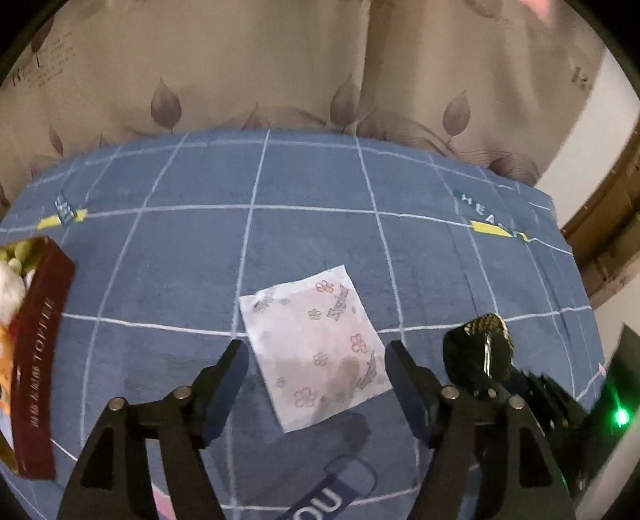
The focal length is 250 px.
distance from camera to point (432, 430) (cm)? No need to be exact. 6 cm
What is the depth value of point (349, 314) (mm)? 177 mm
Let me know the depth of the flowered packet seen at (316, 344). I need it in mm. 162 mm
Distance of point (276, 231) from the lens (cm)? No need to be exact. 21 cm
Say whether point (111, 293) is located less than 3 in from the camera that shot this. no
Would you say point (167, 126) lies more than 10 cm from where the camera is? yes
